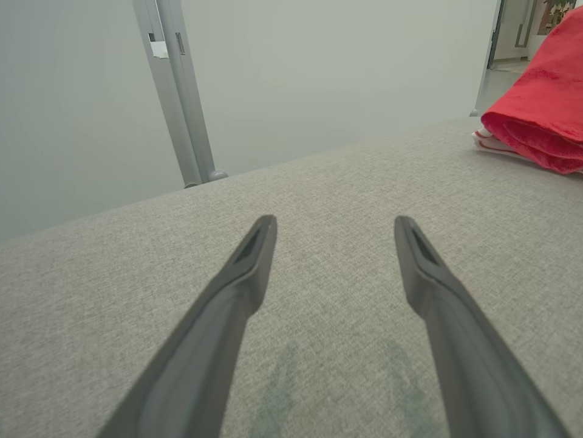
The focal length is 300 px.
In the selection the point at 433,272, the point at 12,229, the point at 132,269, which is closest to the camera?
the point at 433,272

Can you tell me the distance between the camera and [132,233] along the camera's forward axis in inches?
9.42

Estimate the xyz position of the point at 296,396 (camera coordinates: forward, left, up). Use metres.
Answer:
(0.120, -0.002, -0.071)

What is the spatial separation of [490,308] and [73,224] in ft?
1.06

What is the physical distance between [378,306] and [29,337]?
0.18m

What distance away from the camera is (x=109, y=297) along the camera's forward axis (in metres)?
0.18

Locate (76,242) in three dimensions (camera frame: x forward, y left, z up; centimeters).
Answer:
(23.8, 16.1, -1.7)

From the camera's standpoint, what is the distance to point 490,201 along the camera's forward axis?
0.23 metres

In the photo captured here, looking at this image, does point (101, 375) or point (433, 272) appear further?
point (101, 375)

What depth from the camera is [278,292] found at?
16.6 cm

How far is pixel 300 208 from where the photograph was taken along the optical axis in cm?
24.2

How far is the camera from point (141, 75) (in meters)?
0.52

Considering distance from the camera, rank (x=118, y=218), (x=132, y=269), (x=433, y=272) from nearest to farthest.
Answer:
(x=433, y=272) → (x=132, y=269) → (x=118, y=218)

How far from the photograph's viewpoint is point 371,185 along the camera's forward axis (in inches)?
10.49

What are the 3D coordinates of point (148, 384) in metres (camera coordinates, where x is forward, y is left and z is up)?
(0.057, 0.026, -0.030)

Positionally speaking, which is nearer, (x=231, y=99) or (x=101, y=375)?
(x=101, y=375)

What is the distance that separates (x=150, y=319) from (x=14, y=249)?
0.534 feet

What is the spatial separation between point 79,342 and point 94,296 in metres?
0.03

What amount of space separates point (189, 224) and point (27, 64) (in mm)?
431

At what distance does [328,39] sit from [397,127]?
34.9 cm

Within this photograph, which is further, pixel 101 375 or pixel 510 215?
pixel 510 215

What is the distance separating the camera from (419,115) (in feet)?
2.95

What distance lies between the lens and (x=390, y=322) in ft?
0.47
